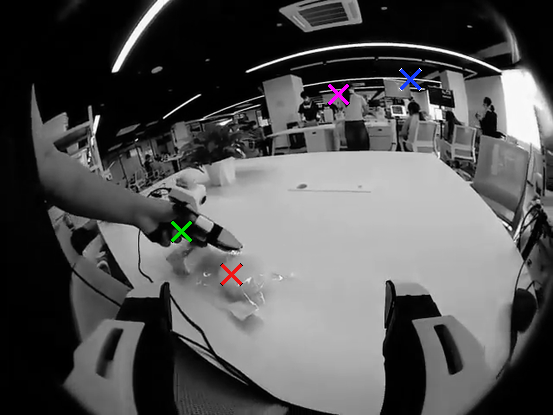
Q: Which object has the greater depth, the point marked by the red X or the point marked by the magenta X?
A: point marked by the magenta X
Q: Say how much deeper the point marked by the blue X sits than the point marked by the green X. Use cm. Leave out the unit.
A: 353.0
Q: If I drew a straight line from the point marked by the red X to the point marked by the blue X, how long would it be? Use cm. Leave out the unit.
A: 735.0
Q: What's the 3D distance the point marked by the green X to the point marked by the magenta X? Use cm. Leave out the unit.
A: 699.4
